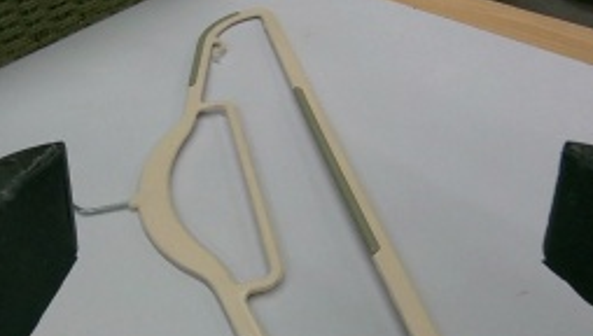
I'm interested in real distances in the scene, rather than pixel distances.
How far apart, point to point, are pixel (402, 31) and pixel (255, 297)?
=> roughly 27.5 centimeters
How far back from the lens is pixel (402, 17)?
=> roughly 44.9 centimeters
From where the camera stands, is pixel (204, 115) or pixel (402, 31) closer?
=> pixel (204, 115)
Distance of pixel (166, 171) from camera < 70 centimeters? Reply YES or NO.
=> YES
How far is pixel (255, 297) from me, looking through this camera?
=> roughly 25.5 centimeters
